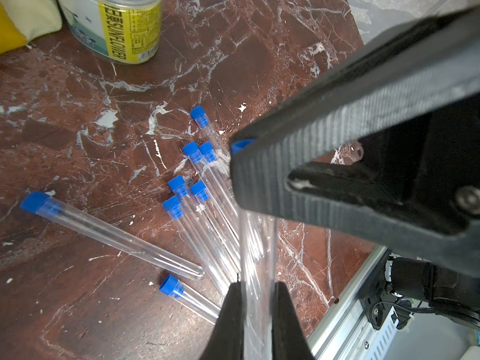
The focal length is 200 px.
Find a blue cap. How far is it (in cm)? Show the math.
Position in the image: (172, 288)
Endpoints: (163, 281), (182, 293)
Apparent size = √((182 − 163)² + (293 − 281)²) = 22 px
Real size ≈ 2.2 cm
Distance = focal length × real size / apparent size = 200 × 2.2 / 22 = 20.0 cm
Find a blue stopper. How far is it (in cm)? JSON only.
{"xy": [198, 188], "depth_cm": 22.4}
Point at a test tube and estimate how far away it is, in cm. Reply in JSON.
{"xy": [38, 203], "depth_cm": 15.8}
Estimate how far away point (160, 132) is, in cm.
22.4
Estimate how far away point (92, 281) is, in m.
0.176
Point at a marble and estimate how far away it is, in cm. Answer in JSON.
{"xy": [82, 125], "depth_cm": 19.0}
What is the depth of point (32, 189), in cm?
16.6
